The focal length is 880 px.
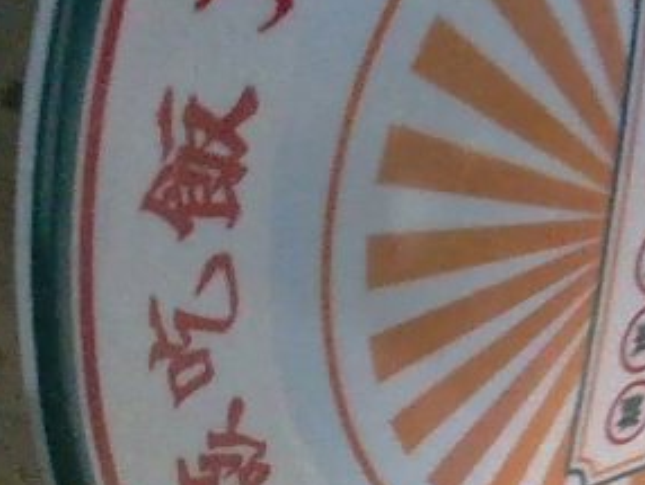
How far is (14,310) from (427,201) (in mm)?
46

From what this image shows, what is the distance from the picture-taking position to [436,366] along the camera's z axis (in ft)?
0.36

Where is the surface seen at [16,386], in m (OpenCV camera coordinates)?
(-0.031, 0.015, 0.087)

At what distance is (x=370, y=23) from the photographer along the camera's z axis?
0.300 feet

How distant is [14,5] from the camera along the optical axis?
0.08 metres

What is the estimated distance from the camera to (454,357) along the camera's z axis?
111mm

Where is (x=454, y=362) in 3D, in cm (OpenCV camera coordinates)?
(1.7, 1.5, 11.1)

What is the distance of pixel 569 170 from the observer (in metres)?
0.11

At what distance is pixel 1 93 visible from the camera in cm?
8.0

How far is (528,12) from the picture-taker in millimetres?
103

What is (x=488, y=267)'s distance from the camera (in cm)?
11.0

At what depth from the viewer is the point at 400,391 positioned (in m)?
0.11

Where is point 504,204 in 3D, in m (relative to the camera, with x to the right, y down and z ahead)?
(0.022, -0.005, 0.109)

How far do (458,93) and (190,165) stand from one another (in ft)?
0.11

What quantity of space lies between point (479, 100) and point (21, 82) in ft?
0.16
